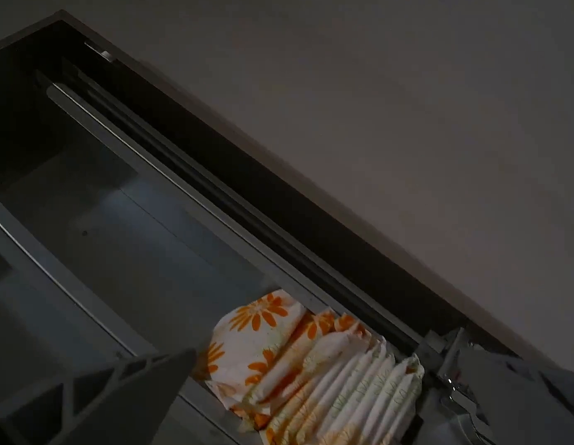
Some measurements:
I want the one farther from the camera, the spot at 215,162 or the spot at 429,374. the spot at 215,162
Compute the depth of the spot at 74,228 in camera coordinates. 37.7 cm
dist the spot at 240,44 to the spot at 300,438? 44.4 cm
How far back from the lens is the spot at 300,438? 22.4 cm
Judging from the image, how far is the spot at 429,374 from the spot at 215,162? 23.7 cm
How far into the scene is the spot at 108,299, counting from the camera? 34.8 cm
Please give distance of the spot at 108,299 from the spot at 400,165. 32.0 cm
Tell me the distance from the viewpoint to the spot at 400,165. 43.7 cm
